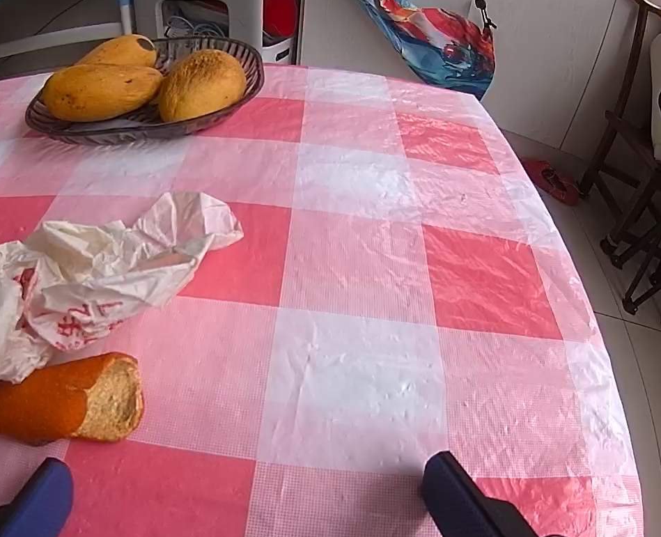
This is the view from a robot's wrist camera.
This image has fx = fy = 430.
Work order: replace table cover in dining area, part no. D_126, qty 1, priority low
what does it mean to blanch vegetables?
Boil briefly, then chill in ice water

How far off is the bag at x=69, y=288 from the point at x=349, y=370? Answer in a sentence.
I'd say 8.6 cm.

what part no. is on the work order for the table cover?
The part number is D_126.

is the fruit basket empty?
No, it has fruit in it

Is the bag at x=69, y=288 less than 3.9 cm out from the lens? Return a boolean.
false

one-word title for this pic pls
Tabletop

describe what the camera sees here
A table with a red and white checked cover holds a basket of yellow fruit, a crumpled white wrapper and a piece of bread, with two dark gripper tips at the bottom edge.

